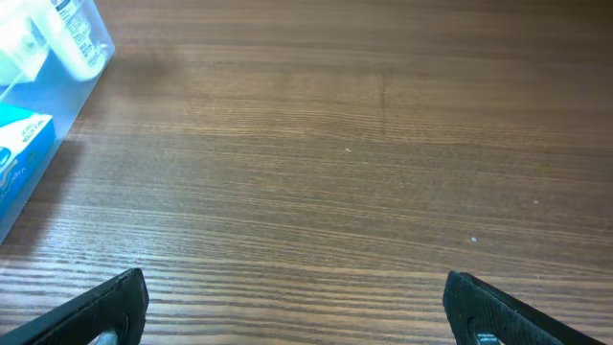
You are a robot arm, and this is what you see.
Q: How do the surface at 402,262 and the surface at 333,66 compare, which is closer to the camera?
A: surface at 402,262
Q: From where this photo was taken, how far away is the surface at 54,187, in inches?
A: 10.0
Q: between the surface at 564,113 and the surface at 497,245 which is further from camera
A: surface at 564,113
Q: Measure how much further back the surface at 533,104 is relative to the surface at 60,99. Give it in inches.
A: 1.8
